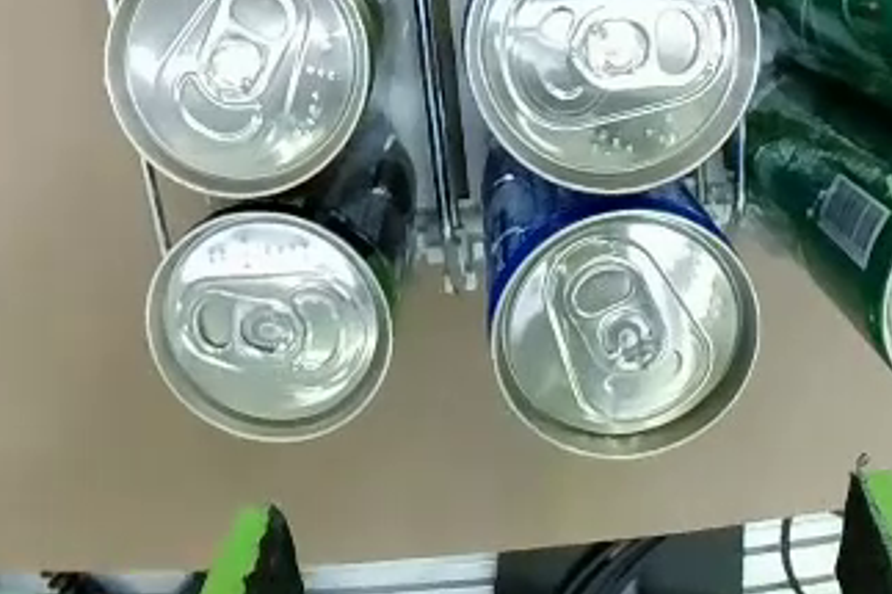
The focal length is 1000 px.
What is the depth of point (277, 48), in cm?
18.0
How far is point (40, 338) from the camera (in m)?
0.335
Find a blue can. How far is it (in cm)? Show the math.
Pixel: (619, 294)
Opposite edges: (490, 302), (755, 302)
Apparent size = 755 - 490 = 265 px
True size ≈ 5.1 cm
Distance from the camera = focal length × true size / apparent size = 1000 × 5.1 / 265 = 19.2 cm
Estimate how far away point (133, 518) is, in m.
0.362
